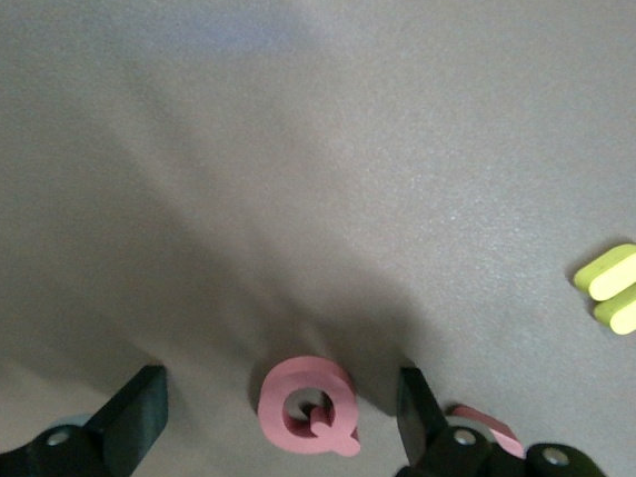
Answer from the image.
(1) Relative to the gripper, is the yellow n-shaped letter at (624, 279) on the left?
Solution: no
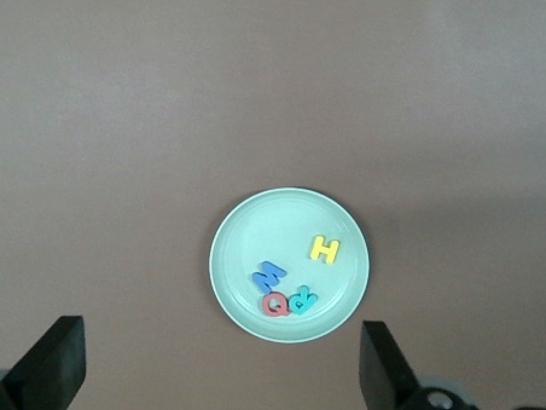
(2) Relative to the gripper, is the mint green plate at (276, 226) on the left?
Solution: no
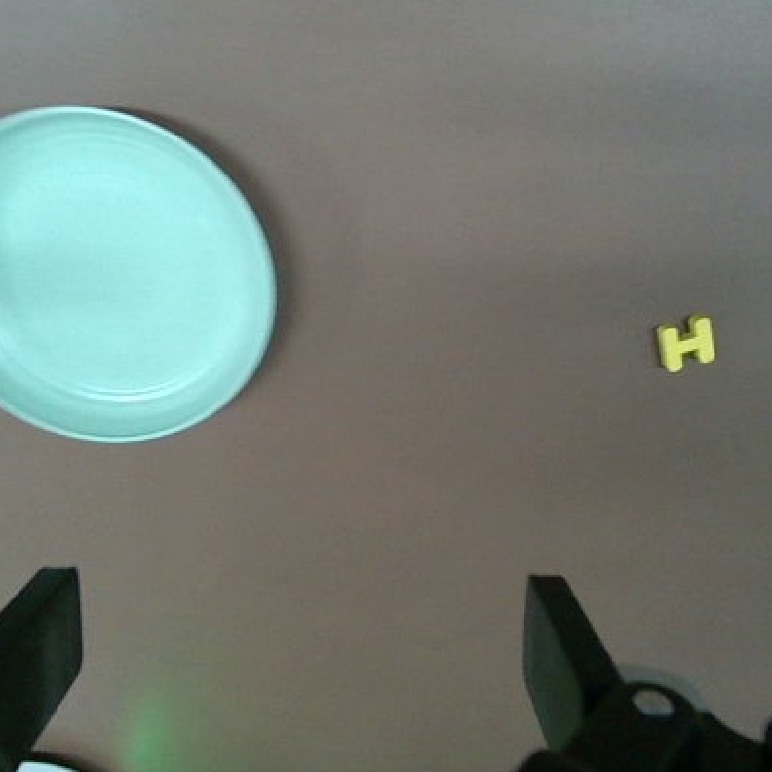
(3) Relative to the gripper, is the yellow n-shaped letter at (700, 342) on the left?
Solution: no
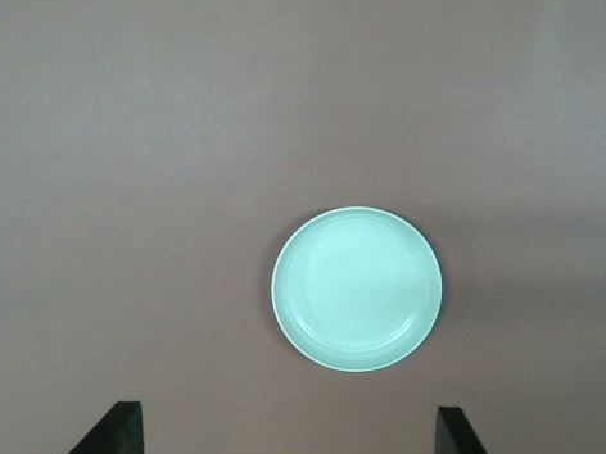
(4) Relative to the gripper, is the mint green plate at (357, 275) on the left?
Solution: no
